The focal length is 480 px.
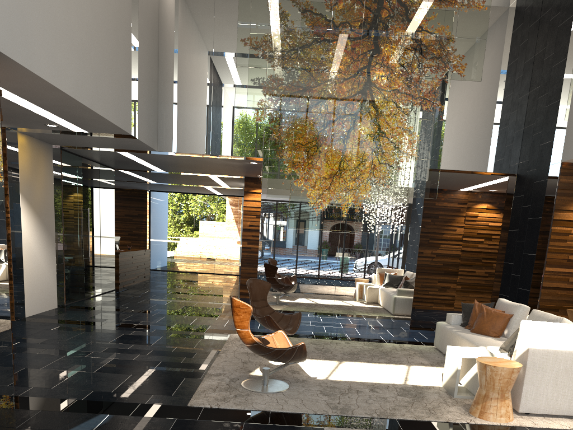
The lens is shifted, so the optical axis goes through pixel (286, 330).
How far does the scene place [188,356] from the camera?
19.5 ft

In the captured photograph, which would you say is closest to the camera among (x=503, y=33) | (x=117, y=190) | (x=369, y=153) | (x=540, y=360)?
(x=540, y=360)

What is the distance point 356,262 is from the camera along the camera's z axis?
336 inches

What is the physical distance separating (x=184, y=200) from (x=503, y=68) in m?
11.8

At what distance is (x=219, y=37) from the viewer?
7857mm

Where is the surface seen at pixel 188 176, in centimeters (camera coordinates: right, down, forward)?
(-240, -377, 1180)

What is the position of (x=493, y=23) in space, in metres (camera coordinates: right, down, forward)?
(3.34, -4.95, 7.78)

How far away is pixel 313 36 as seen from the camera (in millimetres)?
7003

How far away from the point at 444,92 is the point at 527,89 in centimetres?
190

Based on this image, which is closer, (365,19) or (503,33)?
(365,19)

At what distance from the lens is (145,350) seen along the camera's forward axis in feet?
20.1

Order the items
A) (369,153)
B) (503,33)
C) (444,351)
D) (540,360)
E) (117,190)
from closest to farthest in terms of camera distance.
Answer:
(540,360)
(444,351)
(369,153)
(503,33)
(117,190)

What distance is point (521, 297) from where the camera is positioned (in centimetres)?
780

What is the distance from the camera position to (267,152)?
7.31 m

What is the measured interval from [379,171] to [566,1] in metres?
3.56

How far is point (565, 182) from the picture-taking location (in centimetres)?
692

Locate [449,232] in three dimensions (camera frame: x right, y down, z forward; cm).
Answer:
(381, -231, 1128)

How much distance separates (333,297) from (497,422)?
4.68 m

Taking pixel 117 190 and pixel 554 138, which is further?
pixel 117 190

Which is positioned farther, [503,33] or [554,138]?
[503,33]

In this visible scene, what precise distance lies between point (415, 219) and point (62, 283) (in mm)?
6473

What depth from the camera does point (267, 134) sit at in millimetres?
7266

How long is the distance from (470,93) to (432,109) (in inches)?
53.0
